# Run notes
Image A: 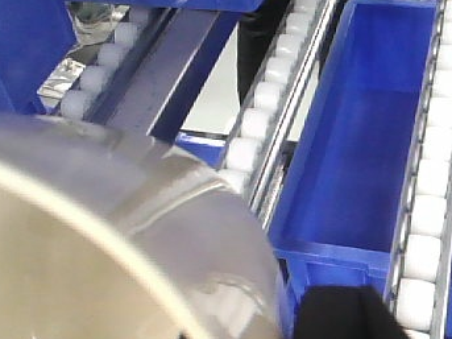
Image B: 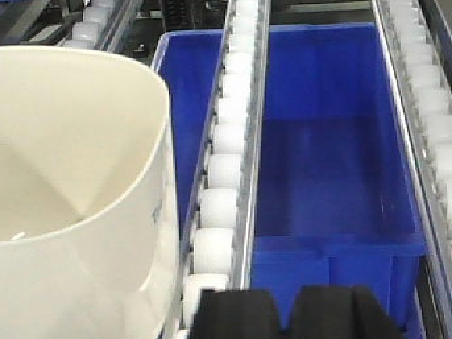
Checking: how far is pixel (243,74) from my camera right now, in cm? 53.2cm or so.
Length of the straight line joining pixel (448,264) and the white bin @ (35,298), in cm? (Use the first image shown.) Straight line: 32.5cm.
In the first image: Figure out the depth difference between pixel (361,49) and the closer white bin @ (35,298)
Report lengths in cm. It's 86.9cm farther away.
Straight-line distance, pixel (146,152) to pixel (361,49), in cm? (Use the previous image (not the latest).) Straight line: 96.0cm.
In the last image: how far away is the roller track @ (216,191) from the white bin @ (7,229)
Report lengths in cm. Approximately 12.3cm.
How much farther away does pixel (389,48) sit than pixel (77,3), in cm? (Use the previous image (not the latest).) Pixel (389,48) sits 35.5cm further back.
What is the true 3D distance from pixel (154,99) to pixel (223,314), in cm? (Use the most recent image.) They're about 22.9cm apart.
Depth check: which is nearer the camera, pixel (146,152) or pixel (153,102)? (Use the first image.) It's pixel (146,152).
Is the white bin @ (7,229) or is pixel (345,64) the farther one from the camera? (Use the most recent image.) Pixel (345,64), I'd say.
